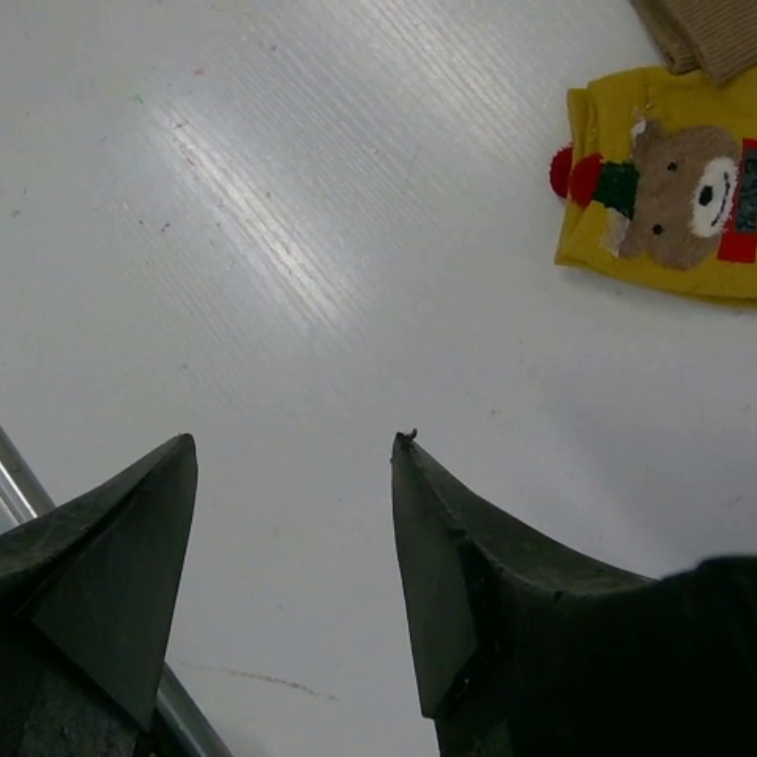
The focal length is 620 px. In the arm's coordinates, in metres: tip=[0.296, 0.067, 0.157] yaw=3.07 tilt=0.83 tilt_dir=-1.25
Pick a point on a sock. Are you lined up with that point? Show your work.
Sock: pixel (682, 180)
Going straight down, the gripper lands at: (431, 378)
Offset right in the image ≈ 0.095 m
Offset up in the image ≈ 0.079 m
Image right, in the arm's axes = (cos(yaw), sin(yaw)) = (cos(3.07), sin(3.07)) = (-0.997, 0.072)
Image up, in the arm's axes = (-sin(yaw), cos(yaw)) = (-0.072, -0.997)
Move = offset right · image right + offset up · image up = 0.095 · (-0.997, 0.072) + 0.079 · (-0.072, -0.997) = (-0.100, -0.072) m
New position = tip + move = (0.296, 0.067) + (-0.100, -0.072) = (0.196, -0.005) m
Distance to move = √((-0.100)² + (-0.072)²) = 0.123 m
Lined up (within 0.02 m)? 0.123 ≥ 0.02, so no
